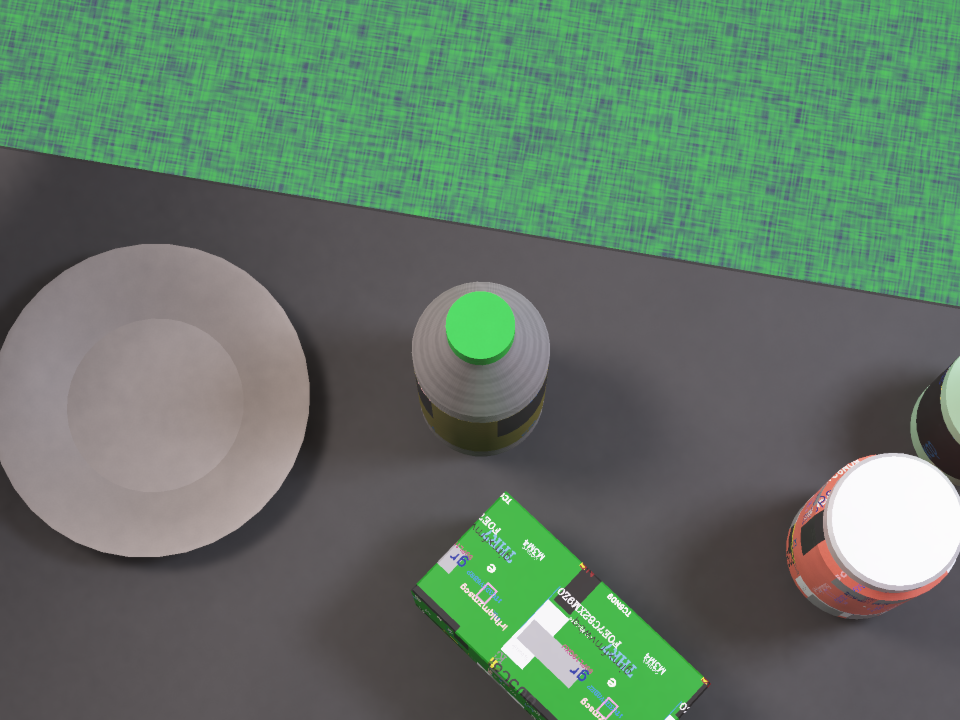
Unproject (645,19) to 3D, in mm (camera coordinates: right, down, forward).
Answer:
(151, -311, 1884)

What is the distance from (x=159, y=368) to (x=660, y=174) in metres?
0.89

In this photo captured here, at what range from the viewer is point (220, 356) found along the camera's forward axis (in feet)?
3.42

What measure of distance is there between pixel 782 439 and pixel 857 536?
5.28 inches

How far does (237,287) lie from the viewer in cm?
103.5

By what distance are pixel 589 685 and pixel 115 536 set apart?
0.808 feet

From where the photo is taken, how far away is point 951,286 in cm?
182.9

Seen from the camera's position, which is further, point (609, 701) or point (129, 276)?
point (129, 276)

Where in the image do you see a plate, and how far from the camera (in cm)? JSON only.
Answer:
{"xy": [151, 400], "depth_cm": 103.7}

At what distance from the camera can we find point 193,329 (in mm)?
1044

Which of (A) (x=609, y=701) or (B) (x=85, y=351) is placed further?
(B) (x=85, y=351)

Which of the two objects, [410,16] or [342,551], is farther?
[410,16]

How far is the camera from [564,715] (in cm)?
93.4

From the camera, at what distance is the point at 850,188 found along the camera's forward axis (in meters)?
1.85

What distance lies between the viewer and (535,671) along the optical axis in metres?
0.94

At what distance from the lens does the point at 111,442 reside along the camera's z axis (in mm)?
1032

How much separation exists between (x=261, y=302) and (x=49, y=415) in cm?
12.0

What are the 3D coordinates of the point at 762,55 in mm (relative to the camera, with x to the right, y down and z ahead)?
(257, -277, 1876)

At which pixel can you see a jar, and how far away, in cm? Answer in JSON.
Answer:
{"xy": [875, 536], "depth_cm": 90.7}
